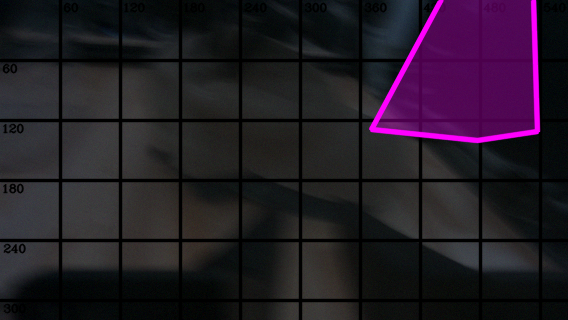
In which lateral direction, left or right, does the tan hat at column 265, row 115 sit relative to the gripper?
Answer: left
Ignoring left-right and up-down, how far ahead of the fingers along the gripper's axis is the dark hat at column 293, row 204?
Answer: about 156 mm
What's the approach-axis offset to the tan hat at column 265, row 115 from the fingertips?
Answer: about 135 mm
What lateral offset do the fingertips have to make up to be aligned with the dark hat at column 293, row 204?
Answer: 4 mm to the left
